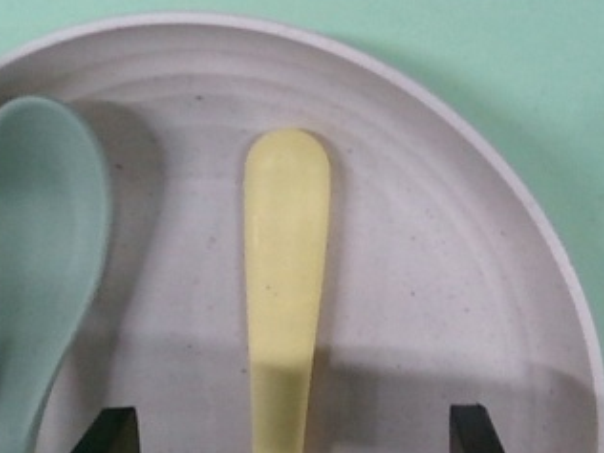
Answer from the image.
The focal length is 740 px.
(1) i need the depth for the surface at x=2, y=354
Give it in centimeters.
Solution: 19.5 cm.
(2) What is the direct line distance between the surface at x=236, y=431 and the surface at x=201, y=421 in centimeters?
Solution: 1.0 cm.
(3) Depth of the surface at x=21, y=92 from the viewer in centimeters?
Solution: 18.6 cm.
(4) distance camera the surface at x=236, y=431
Give it in centimeters.
Solution: 20.8 cm.
(5) What's the distance from my viewpoint to the surface at x=195, y=316 in centimeters?
Solution: 20.4 cm.
(6) If I'm looking through this camera, how far away is the surface at x=201, y=421 in centimeters?
Solution: 20.9 cm.
